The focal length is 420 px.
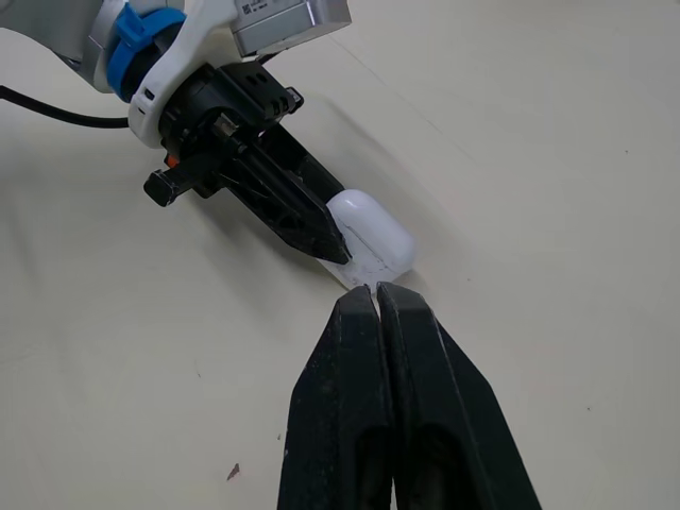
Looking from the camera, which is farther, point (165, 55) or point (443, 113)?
point (443, 113)

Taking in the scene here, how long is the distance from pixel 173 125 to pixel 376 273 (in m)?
0.125

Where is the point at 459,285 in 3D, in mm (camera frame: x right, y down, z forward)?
(65, 16, 229)

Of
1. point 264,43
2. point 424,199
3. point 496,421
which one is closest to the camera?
point 496,421

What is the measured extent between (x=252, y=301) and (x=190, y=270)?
4.0 cm

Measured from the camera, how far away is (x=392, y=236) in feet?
0.720

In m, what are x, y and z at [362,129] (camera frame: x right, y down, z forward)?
(0.015, -0.094, 0.305)

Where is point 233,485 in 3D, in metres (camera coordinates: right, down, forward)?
(-0.045, 0.095, 0.170)

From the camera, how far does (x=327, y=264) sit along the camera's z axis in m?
0.229

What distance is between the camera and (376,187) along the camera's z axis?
271 mm

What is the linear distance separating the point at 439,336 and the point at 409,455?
2.1 centimetres

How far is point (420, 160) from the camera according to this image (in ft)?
0.951

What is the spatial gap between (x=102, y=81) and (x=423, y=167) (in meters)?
0.197

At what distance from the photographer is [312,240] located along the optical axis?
0.215m

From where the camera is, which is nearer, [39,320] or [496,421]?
[496,421]

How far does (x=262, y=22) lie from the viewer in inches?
6.70

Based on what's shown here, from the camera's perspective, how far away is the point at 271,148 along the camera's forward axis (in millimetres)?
238

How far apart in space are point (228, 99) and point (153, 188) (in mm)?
53

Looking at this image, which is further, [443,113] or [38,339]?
[443,113]

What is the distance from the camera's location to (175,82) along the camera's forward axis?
18.6 cm

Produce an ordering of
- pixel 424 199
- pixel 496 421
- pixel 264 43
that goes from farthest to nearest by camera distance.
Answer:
pixel 424 199
pixel 264 43
pixel 496 421

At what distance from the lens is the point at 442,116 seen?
1.048 feet

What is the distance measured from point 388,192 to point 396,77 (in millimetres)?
133
